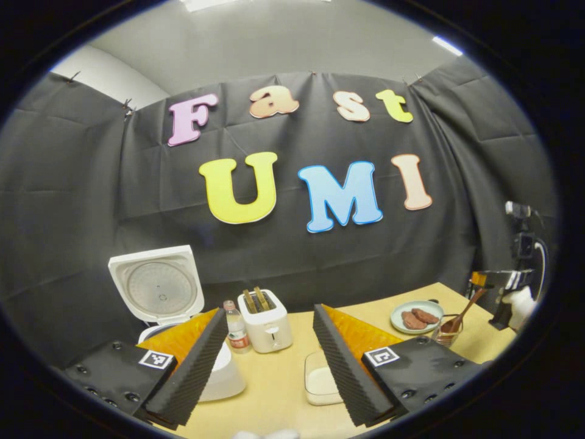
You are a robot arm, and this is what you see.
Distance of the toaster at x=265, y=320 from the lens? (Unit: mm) 488
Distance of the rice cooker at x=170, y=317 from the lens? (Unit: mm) 452
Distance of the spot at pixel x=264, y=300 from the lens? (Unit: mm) 575
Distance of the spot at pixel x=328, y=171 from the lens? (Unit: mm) 850
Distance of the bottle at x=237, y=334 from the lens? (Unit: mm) 495
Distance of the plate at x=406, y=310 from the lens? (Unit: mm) 583
